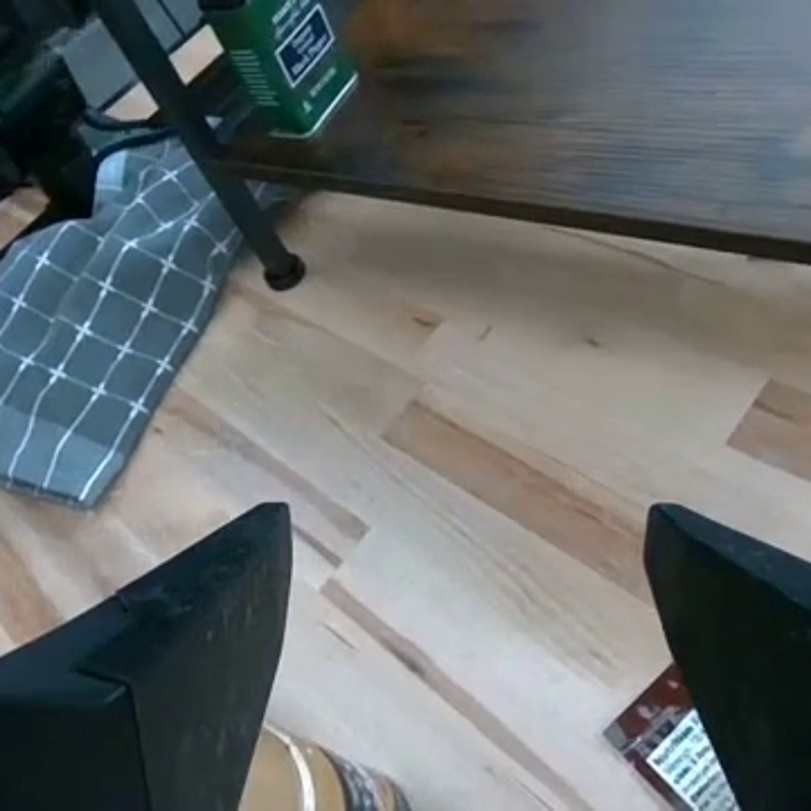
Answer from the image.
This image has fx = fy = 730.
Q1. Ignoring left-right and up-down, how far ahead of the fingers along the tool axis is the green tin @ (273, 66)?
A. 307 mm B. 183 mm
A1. A.

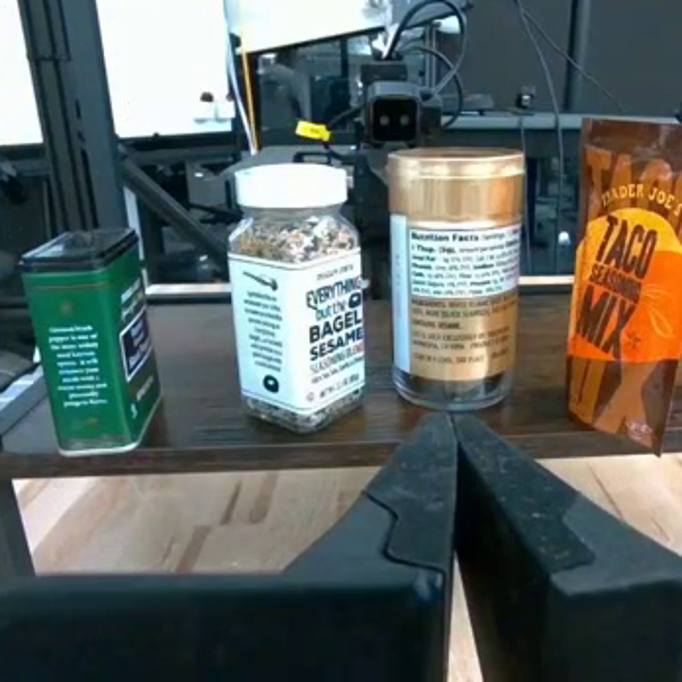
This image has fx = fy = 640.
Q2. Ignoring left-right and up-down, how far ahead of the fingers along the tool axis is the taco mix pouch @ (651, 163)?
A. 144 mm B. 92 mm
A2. A.

